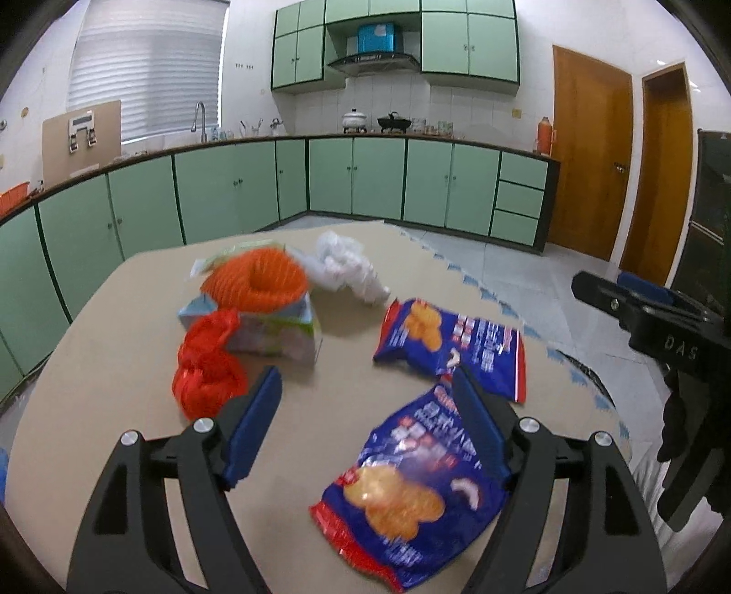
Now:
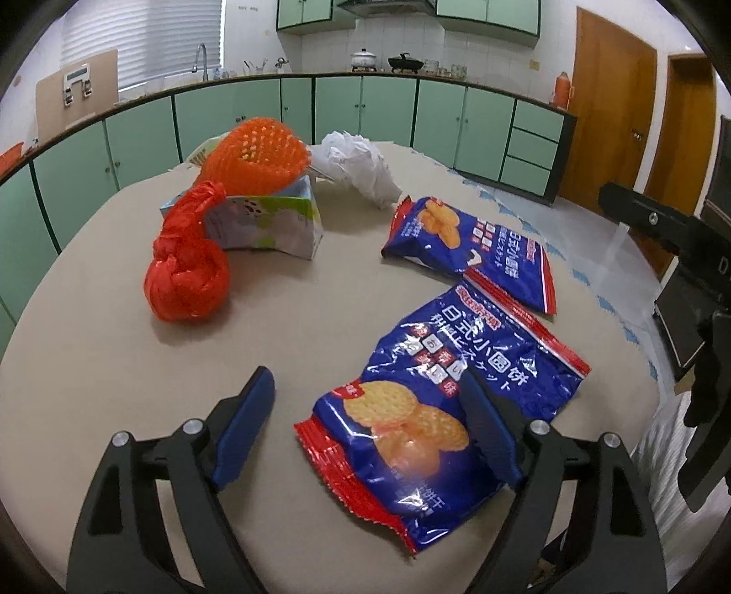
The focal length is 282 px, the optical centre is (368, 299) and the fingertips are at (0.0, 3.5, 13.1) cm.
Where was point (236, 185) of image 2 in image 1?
[249, 309]
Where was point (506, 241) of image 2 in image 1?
[484, 334]
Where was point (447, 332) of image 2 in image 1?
[427, 424]
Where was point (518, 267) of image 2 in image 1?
[494, 359]
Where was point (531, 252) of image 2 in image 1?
[507, 341]
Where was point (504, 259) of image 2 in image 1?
[480, 354]
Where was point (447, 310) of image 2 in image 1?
[427, 406]
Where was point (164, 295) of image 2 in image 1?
[194, 402]
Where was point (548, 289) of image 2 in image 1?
[521, 376]
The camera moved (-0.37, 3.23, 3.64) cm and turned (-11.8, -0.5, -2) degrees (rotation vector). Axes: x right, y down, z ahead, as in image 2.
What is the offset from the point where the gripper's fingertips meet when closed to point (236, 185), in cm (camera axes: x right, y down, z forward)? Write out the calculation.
In image 1: (249, 309)
Lens distortion: too large to triangulate
Depth by eye ≈ 14.4 cm
Right of the camera ≈ -7.8 cm
Down from the camera ≈ -6.8 cm
From the fingertips = (right, down, depth) − fingertips = (-7.8, -6.8, 14.4) − (0.0, 3.5, 13.1) = (-7.8, -10.3, 1.3) cm
Between the fingers? no
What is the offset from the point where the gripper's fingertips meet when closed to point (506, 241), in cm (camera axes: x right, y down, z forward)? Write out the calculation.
In image 1: (484, 334)
Lens distortion: too large to triangulate
Depth by eye ≈ 19.1 cm
Right of the camera ≈ 10.4 cm
Down from the camera ≈ -4.4 cm
From the fingertips = (right, down, depth) − fingertips = (10.4, -4.4, 19.1) − (0.0, 3.5, 13.1) = (10.4, -7.9, 6.0) cm
Between the fingers? no
